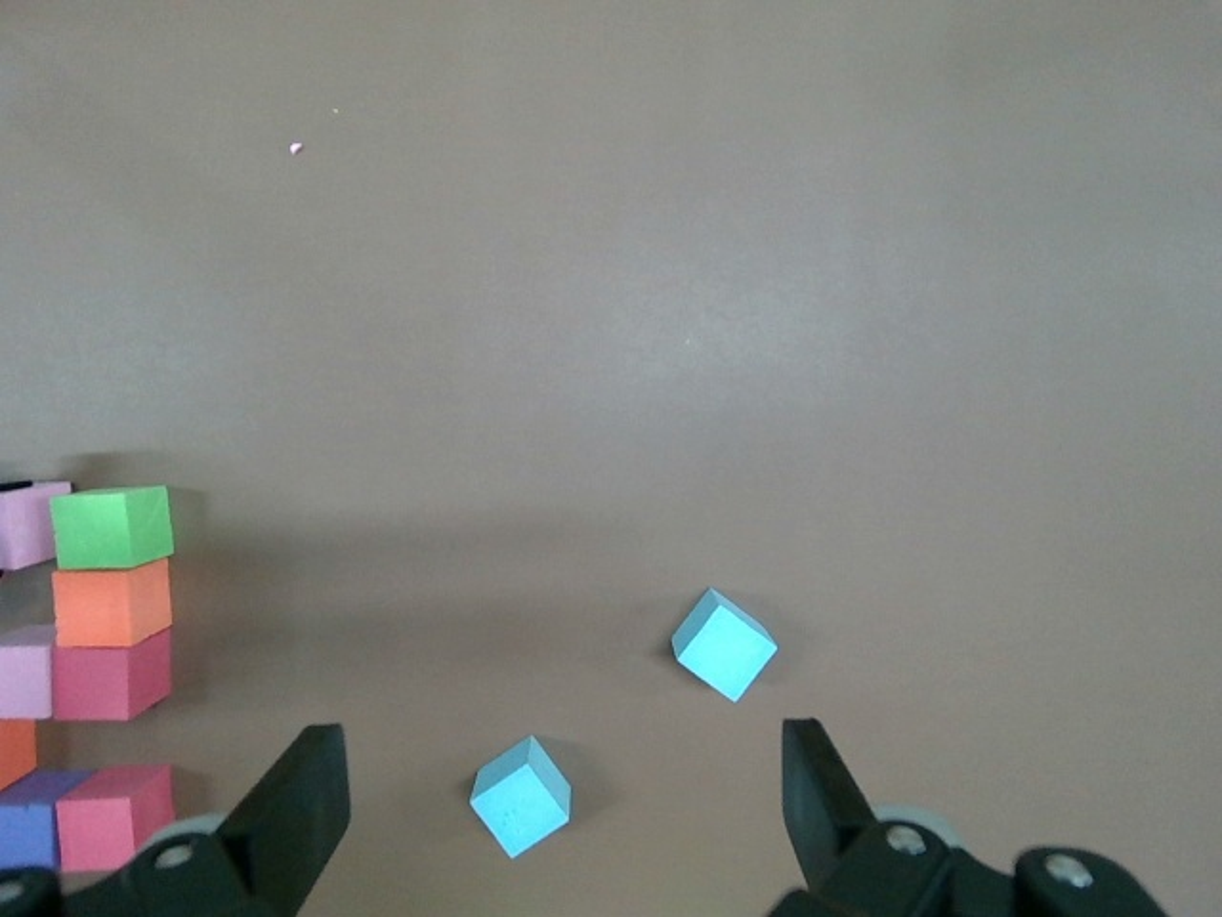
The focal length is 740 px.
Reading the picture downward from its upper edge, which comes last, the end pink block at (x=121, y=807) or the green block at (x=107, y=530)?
the end pink block

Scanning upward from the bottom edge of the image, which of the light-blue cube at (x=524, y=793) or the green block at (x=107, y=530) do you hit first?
the light-blue cube

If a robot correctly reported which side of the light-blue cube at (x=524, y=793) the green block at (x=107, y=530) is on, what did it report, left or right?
left

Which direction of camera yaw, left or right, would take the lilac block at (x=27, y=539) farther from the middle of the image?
right

